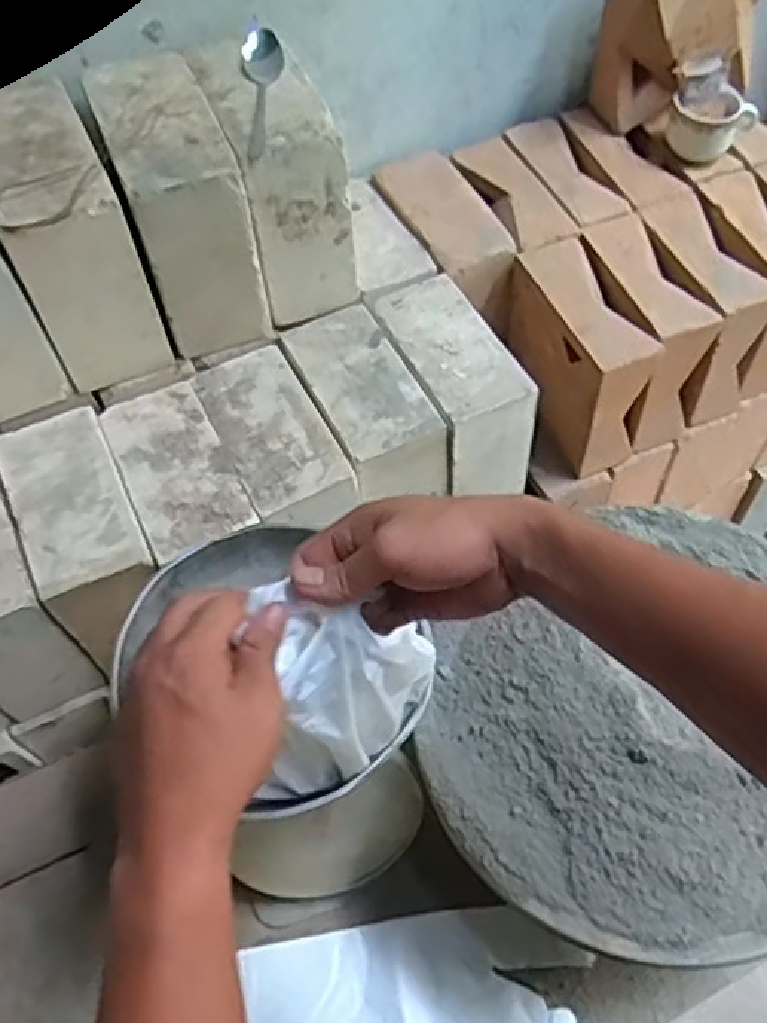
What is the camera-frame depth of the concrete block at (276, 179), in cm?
87.9
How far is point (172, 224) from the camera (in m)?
0.80
